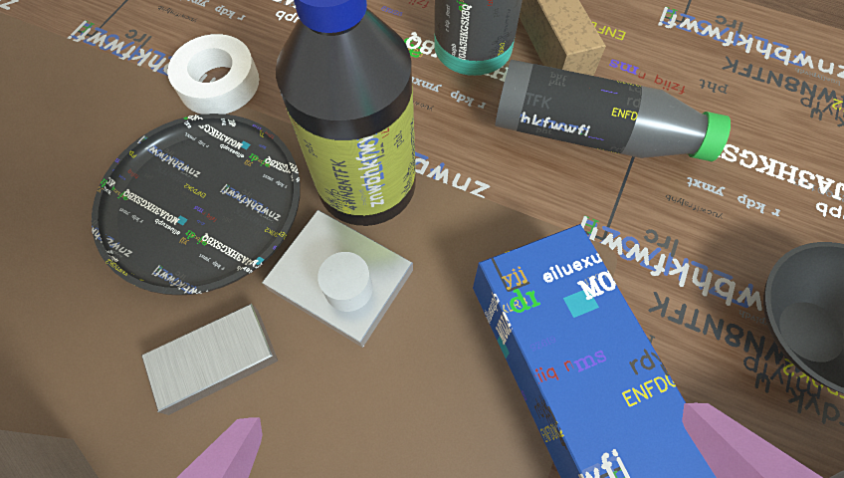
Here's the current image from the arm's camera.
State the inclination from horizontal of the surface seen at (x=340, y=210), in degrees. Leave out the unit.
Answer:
89
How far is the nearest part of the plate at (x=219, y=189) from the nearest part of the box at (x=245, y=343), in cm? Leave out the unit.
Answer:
1.9
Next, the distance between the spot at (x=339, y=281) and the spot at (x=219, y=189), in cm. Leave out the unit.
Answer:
12.2
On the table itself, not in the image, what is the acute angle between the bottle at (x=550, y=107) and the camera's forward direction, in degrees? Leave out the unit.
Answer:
73
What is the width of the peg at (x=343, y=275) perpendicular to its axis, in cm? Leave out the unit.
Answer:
2.8
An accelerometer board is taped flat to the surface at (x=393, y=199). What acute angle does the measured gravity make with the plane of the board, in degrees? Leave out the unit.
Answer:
0
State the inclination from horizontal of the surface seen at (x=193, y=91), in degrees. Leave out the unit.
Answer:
1
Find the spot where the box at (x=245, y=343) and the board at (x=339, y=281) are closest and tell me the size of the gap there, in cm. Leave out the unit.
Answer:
1.3
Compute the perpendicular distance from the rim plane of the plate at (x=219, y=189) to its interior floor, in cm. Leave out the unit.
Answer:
0.9
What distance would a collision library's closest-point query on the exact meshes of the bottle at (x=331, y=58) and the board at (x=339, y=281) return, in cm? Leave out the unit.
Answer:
0.5
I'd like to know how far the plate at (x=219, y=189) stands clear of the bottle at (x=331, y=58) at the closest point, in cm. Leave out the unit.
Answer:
1.0
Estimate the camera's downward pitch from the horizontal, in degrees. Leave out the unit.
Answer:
65
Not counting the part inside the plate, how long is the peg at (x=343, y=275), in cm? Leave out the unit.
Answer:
2.1
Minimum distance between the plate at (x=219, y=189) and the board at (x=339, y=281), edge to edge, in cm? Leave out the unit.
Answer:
0.7
